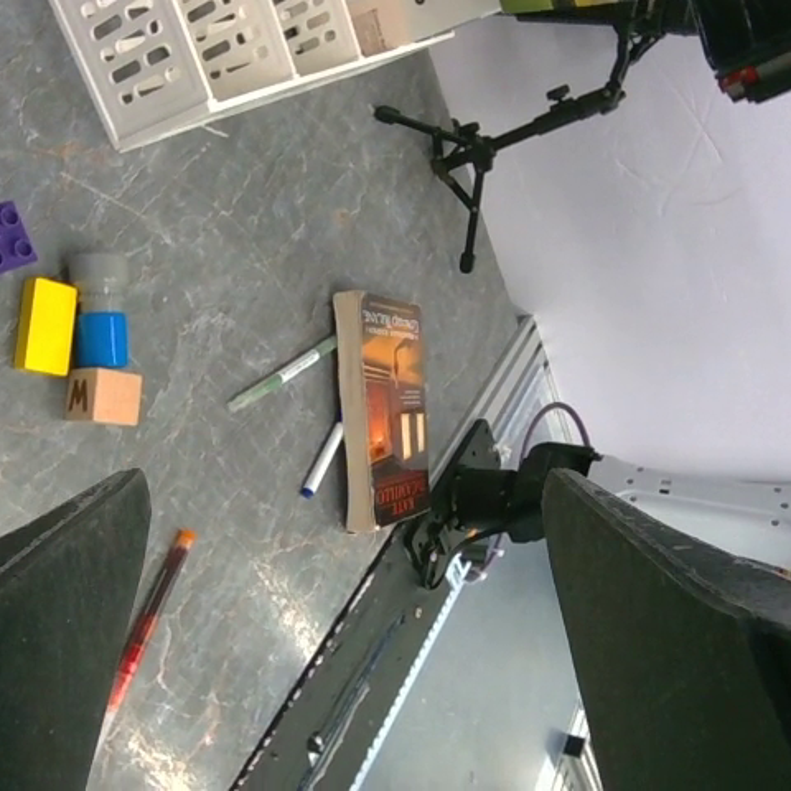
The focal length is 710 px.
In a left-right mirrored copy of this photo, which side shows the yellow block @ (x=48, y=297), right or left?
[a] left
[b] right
[b]
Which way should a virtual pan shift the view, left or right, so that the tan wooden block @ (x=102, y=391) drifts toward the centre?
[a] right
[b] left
[b]
